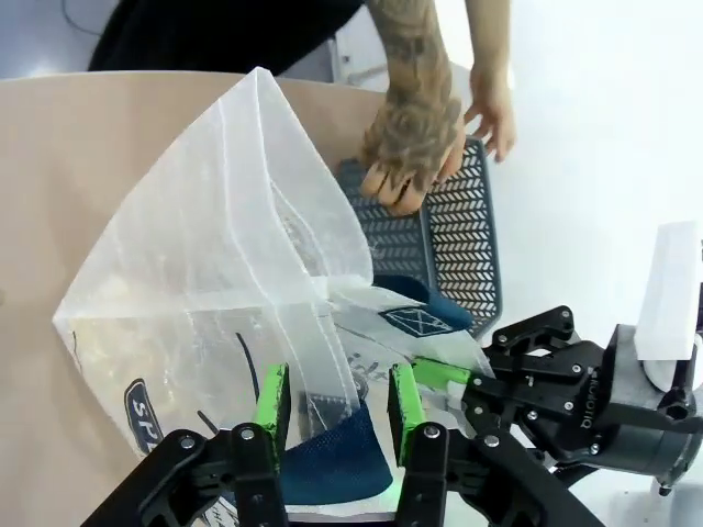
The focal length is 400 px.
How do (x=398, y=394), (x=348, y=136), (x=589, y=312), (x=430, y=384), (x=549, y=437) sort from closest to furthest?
(x=398, y=394), (x=549, y=437), (x=430, y=384), (x=348, y=136), (x=589, y=312)

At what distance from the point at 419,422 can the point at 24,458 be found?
0.358 meters

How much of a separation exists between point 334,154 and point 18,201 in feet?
1.355

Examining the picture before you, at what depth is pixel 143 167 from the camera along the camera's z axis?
353mm

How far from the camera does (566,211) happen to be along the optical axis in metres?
1.093

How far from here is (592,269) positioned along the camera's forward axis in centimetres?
105.4

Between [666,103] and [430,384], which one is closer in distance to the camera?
[430,384]

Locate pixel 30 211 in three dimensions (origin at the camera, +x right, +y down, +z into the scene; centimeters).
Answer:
(-27.2, -5.3, 26.9)

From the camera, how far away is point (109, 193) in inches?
12.89

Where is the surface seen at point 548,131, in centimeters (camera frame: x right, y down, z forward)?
(65.1, -44.6, 109.3)

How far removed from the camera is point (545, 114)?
3.577 ft

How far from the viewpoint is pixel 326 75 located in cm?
166.0

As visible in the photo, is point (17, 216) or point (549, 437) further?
point (17, 216)

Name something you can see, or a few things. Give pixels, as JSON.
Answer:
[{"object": "navy handle", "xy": [331, 467]}]

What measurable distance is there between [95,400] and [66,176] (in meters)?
0.207

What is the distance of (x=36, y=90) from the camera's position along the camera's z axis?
0.858 feet

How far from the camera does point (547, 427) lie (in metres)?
0.187

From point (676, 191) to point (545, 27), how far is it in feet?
2.179
